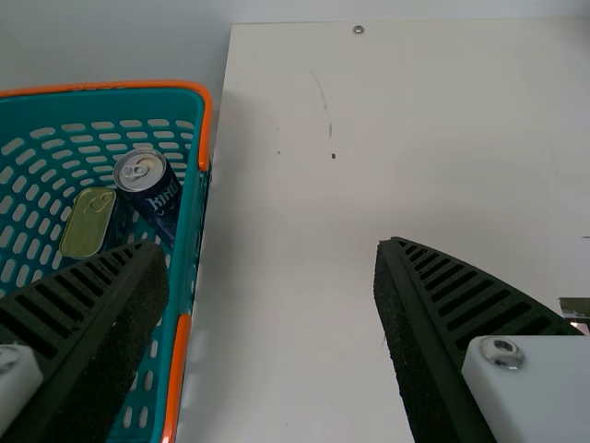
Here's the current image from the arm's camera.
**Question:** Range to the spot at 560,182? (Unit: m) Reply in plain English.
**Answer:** Maybe 0.358 meters.

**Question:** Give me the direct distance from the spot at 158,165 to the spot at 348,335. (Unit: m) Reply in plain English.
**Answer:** I'd say 0.250 meters.

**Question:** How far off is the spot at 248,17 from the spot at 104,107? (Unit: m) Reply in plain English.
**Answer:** Just about 0.223 meters.

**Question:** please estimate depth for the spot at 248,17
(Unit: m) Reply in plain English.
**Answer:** Roughly 0.479 meters from the viewpoint.

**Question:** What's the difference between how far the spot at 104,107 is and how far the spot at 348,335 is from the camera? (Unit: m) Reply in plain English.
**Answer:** It's 0.103 meters deeper.

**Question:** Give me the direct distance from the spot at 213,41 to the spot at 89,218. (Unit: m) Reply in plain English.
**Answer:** Looks like 0.297 meters.

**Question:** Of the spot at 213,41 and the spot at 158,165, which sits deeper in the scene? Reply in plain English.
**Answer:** The more distant is the spot at 213,41.

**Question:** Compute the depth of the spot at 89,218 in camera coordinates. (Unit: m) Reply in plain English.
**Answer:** About 0.466 meters from the camera.

